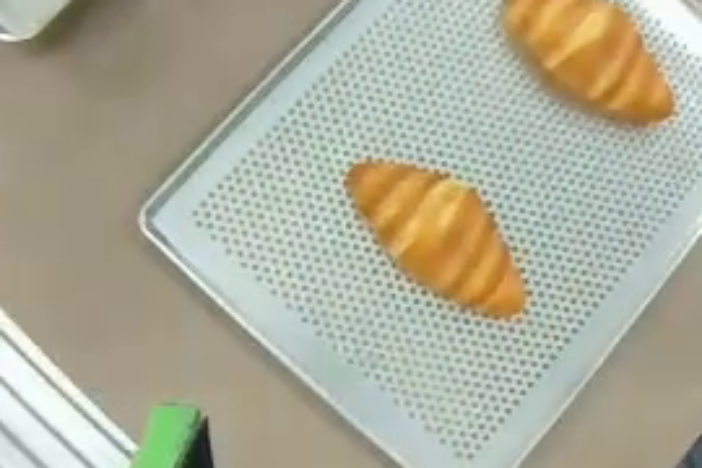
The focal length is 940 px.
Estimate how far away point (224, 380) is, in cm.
60.7
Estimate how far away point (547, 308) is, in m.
0.65
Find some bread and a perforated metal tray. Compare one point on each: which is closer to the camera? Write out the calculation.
Bread: pixel (435, 227), depth ≈ 60.5 cm
Perforated metal tray: pixel (412, 74), depth ≈ 67.0 cm
Depths: 60.5 < 67.0
Closer to the camera: bread
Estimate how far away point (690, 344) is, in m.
0.67
